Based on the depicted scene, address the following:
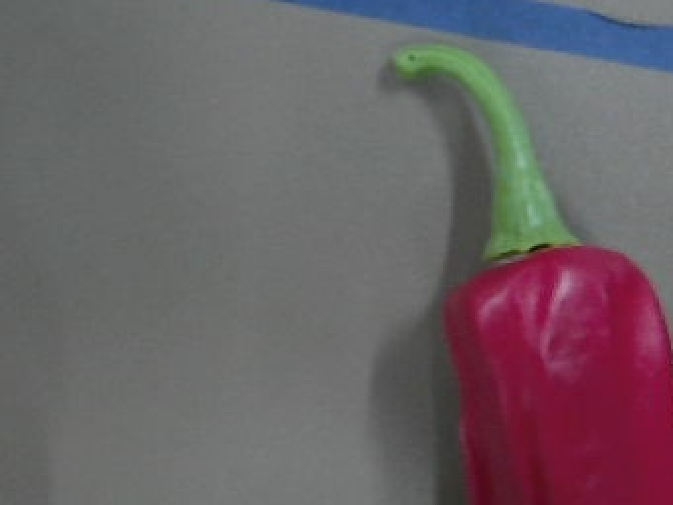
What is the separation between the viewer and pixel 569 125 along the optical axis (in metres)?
0.197

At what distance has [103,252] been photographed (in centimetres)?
19.4

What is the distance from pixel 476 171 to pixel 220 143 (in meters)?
0.055

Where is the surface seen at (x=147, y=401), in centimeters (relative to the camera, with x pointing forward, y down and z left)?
(19.5, 3.2, 4.0)

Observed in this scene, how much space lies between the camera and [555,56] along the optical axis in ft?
0.644

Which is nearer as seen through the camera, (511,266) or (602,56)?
(511,266)

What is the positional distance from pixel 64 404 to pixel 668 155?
14.0cm

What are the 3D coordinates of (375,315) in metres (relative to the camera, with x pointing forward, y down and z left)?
(0.197, 0.014, -0.008)

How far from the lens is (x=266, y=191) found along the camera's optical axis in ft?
0.638

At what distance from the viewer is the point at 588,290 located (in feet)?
0.562

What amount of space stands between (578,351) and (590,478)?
0.074 ft

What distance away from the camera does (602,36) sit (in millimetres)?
197

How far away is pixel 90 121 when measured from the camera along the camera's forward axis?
0.630 ft

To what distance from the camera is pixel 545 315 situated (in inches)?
6.70

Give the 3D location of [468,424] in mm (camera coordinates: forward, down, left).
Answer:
(183, 34, -26)

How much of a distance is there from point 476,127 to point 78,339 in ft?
0.314

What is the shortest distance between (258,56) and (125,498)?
3.85 inches

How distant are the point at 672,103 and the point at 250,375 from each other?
108mm

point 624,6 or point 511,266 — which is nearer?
point 511,266

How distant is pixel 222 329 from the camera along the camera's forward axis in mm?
195

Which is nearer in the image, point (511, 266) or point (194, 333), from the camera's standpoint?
point (511, 266)
